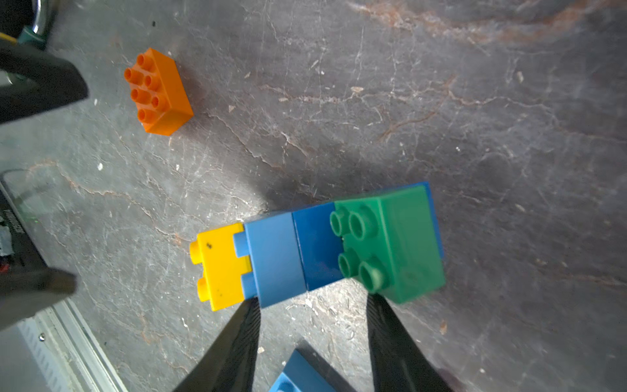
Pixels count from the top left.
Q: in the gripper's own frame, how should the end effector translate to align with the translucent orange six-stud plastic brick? Roughly 11.0 cm left and 7.6 cm up.
